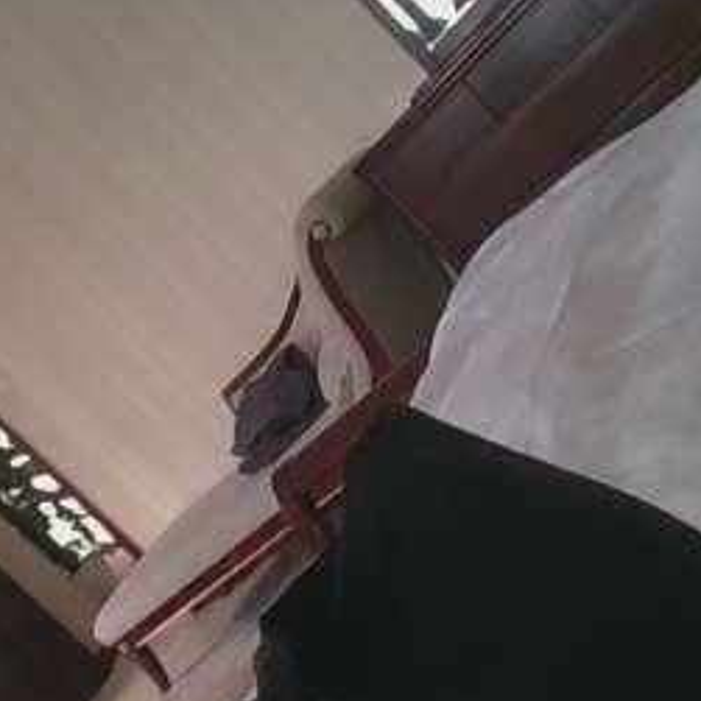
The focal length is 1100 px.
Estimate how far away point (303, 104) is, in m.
3.618
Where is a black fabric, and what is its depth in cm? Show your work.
Position in the image: (286, 400)
Opposite edges: (234, 451), (315, 370)
Span in pixels = sqrt((315 - 234)^2 + (451 - 370)^2) = 115 px
Actual span ≈ 39.1 cm
Distance = focal length * actual span / span in pixels = 1100 * 39.1 / 115 = 374.0 cm
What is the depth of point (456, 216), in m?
3.130
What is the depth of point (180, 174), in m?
3.894
